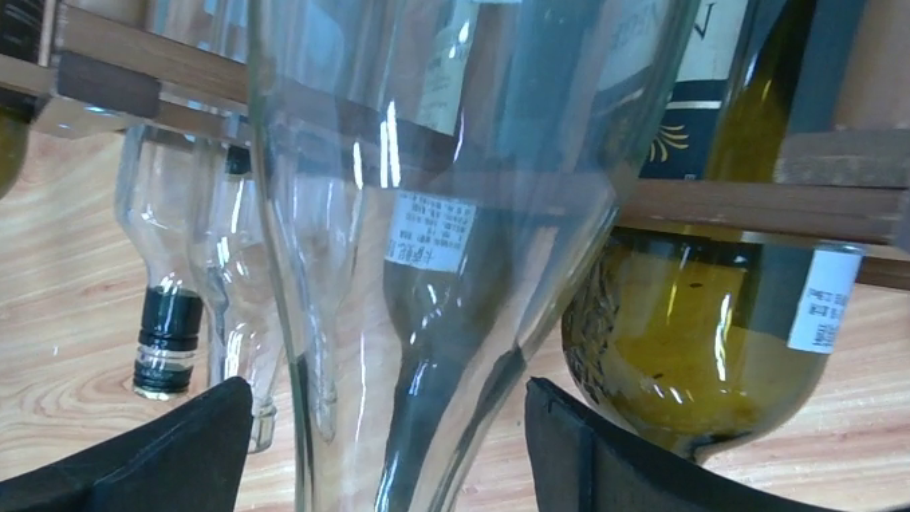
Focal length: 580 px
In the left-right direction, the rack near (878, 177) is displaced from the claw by 7.9 cm to the right.
